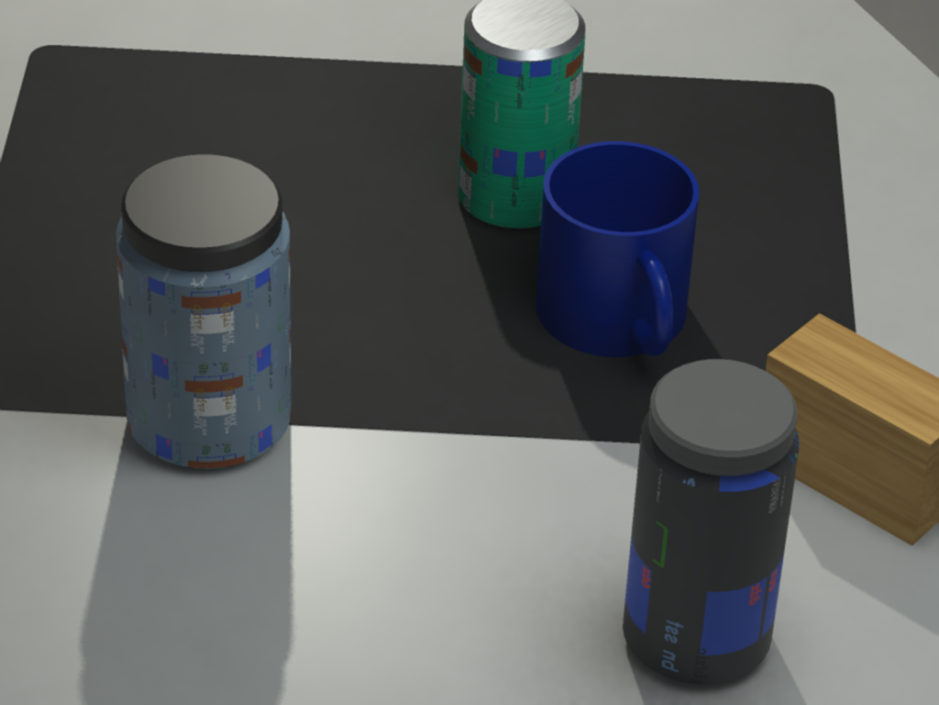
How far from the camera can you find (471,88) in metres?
1.593

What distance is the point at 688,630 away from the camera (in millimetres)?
1353

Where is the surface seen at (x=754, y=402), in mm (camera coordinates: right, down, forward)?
(127, 22, 1311)

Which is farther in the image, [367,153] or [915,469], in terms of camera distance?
[367,153]

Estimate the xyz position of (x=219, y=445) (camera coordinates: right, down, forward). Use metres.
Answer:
(-0.125, 0.047, 1.468)

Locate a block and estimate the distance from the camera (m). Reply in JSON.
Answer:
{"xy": [864, 426], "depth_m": 1.440}

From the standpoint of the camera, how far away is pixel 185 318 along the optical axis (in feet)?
4.636

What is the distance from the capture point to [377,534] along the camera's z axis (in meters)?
1.453

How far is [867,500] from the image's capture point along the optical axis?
1.465 meters

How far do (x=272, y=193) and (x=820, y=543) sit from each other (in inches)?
12.70

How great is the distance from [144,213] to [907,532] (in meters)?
0.408

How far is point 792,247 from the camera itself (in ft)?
5.378

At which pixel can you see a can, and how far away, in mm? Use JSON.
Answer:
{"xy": [517, 106], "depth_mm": 1582}

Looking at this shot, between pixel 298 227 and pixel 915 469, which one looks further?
pixel 298 227

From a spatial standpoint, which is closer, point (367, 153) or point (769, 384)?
point (769, 384)

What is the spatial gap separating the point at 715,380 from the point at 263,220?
9.44 inches

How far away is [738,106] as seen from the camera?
68.52 inches

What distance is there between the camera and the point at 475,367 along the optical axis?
1.552 metres

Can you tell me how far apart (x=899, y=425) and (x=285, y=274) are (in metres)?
0.308
